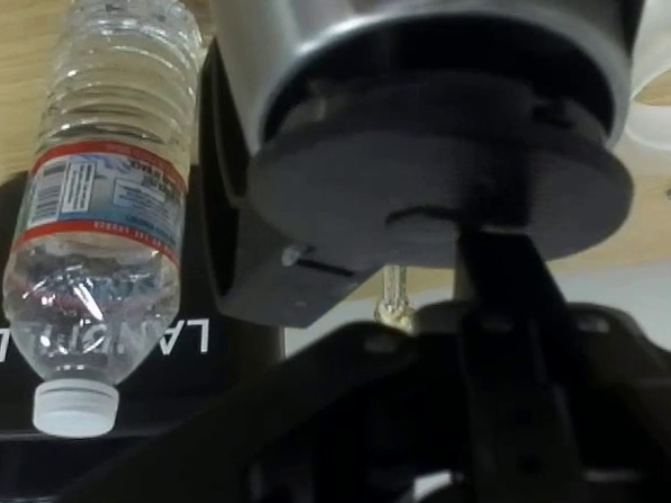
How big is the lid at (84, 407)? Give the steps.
Actual size ≈ 2.9 cm
Edge pixels: (33, 407), (117, 407)
Apparent size = 117 - 33 = 84 px
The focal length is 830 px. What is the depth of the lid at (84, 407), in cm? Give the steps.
Distance from the camera = focal length · actual size / apparent size = 830 · 2.9 / 84 = 28.7 cm
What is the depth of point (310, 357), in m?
0.116
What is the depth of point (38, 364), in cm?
30.1
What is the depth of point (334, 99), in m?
0.153
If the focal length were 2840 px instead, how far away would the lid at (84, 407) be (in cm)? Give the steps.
Distance from the camera = focal length · actual size / apparent size = 2840 · 2.9 / 84 = 98.0 cm
